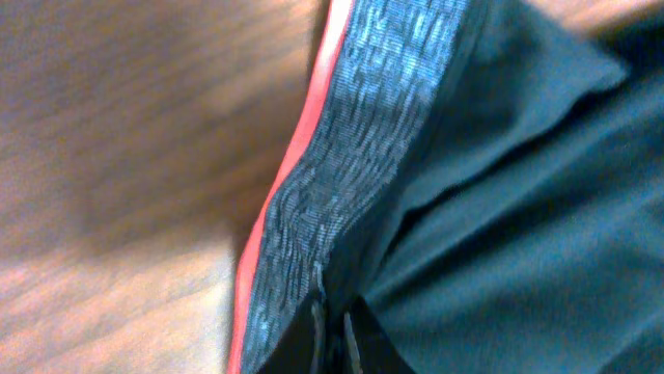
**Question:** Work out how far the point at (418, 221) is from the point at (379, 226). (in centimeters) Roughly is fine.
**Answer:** 2 cm.

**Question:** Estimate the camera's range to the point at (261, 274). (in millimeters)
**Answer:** 133 mm.

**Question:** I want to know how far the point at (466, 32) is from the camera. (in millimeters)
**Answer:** 145 mm.

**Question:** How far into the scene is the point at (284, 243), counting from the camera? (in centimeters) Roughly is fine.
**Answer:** 13 cm.

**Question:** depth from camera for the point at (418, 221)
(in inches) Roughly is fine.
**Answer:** 6 in.

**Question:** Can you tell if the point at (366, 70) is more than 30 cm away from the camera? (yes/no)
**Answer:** No.

